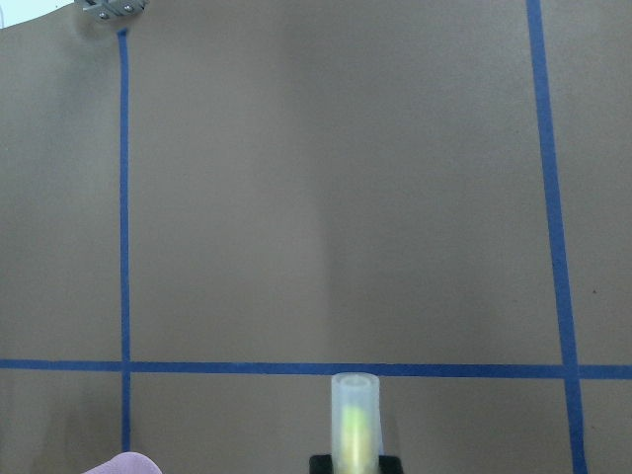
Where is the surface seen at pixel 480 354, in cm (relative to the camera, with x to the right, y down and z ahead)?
(12.7, 9.2, 35.1)

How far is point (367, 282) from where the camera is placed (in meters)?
0.384

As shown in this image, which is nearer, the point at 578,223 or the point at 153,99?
the point at 578,223

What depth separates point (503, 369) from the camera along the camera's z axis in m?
0.345

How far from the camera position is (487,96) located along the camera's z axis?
0.368 m

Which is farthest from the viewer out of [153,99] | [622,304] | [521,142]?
[153,99]

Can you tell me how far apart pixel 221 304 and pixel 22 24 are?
1.423 ft

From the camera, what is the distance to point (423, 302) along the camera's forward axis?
369 millimetres

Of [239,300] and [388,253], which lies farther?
[239,300]

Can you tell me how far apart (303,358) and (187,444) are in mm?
142

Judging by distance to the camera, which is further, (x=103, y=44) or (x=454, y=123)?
(x=103, y=44)

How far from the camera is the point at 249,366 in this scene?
1.347 feet

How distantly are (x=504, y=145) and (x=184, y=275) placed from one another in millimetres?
308

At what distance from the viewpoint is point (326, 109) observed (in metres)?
0.412

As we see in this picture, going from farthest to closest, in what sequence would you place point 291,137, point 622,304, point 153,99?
point 153,99 > point 291,137 > point 622,304

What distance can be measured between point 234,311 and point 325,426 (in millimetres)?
128

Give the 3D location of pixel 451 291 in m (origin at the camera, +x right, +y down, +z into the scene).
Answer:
(0.108, 0.045, 0.363)

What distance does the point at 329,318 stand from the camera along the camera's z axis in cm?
39.2

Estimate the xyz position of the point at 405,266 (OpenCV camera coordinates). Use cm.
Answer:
(7.4, 2.5, 37.6)

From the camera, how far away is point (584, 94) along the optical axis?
346 millimetres

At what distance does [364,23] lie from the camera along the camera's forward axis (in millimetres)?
407

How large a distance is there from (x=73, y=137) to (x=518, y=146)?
45.3 cm

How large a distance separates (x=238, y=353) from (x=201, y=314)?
0.052m
